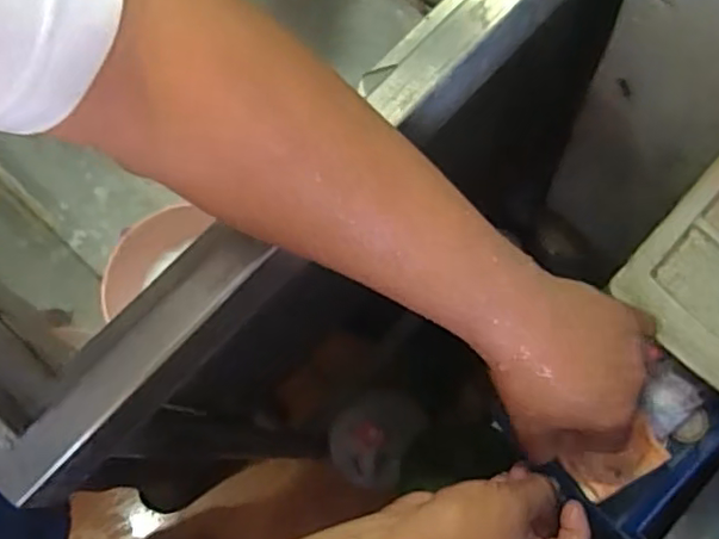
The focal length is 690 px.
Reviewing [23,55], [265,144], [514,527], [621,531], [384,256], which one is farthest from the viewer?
[621,531]

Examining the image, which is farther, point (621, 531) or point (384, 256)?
point (621, 531)

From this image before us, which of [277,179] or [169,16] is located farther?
[277,179]

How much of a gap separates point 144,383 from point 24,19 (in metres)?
0.200

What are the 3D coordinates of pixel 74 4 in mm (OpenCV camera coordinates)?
(-92, -86, 247)

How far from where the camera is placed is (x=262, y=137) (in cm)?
28.3

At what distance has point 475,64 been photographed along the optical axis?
41.6 centimetres

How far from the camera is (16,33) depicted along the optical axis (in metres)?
0.238

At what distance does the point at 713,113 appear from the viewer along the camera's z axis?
489 millimetres

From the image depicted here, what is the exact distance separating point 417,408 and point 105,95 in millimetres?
784

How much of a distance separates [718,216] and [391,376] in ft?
2.023

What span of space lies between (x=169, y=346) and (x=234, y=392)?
31.2 cm

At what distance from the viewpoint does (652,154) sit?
576 millimetres

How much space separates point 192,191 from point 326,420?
748 millimetres

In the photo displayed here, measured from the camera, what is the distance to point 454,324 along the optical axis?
338mm

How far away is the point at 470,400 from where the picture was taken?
38.00 inches

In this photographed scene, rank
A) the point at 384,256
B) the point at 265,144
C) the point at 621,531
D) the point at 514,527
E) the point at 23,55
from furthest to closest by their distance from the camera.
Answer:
the point at 621,531, the point at 514,527, the point at 384,256, the point at 265,144, the point at 23,55

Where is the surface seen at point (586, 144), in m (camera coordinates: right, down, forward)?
(0.214, -0.117, 0.643)

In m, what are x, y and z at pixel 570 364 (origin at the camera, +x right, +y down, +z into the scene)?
(0.108, 0.048, 0.341)

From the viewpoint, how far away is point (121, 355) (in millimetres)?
379

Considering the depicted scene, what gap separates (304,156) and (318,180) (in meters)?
0.012

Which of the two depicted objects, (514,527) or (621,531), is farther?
(621,531)

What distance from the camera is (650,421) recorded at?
44.7cm
